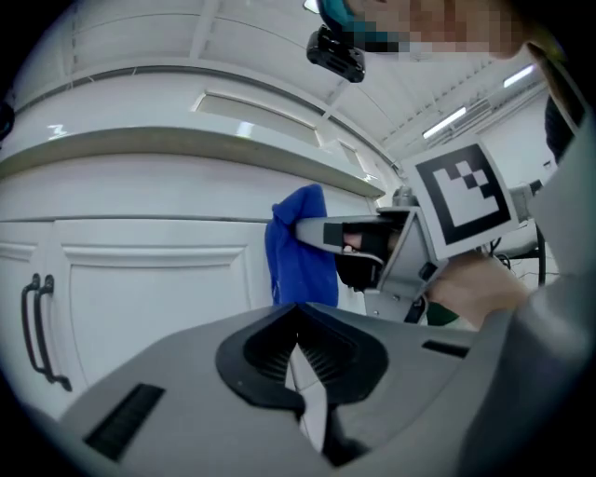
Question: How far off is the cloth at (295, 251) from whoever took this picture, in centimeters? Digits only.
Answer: 15.0

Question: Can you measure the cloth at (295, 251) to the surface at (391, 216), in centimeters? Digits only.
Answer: 9.7

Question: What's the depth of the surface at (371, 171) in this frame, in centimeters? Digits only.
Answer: 227.9

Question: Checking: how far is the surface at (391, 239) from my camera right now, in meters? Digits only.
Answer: 0.099

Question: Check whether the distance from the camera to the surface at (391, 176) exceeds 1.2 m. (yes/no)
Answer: Yes.

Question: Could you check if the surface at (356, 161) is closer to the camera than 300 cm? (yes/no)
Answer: Yes.

